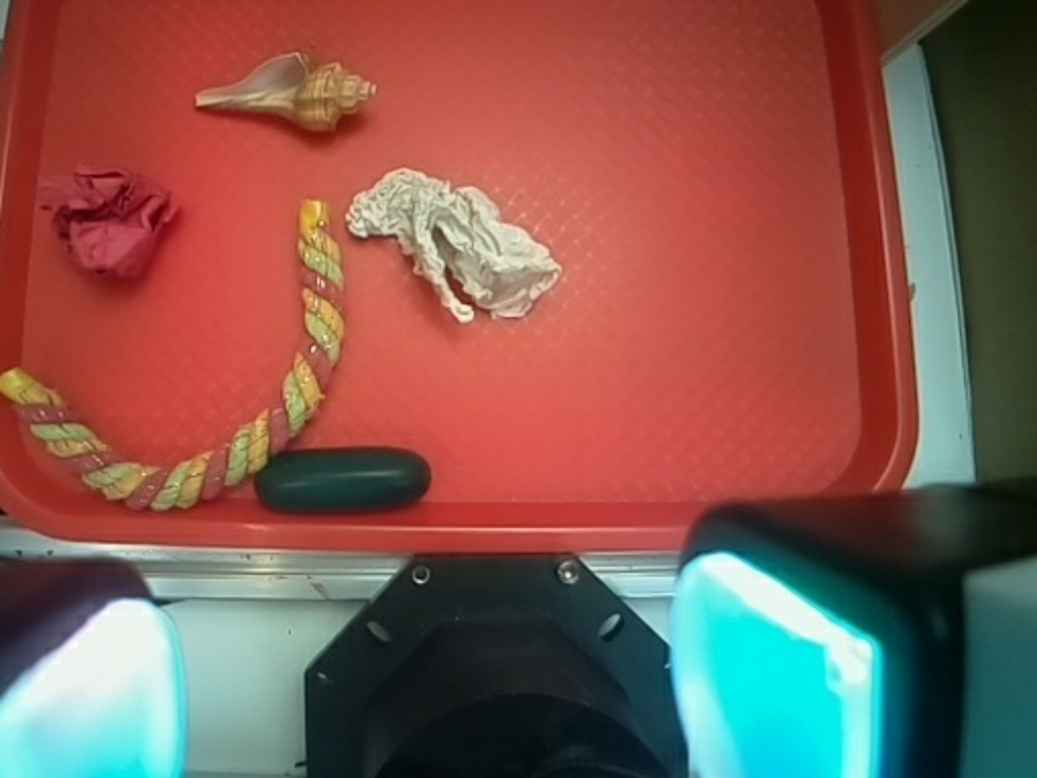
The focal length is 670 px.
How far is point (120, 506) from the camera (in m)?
0.271
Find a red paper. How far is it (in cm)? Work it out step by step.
Pixel: (108, 210)
Edges: (73, 259), (124, 169)
Apparent span = sqrt((124 - 73)**2 + (259 - 169)**2) = 103 px
True span ~ 4.4 cm
Distance = focal length * true span / apparent span = 670 * 4.4 / 103 = 28.6 cm
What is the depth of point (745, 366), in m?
0.295
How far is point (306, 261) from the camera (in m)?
0.290
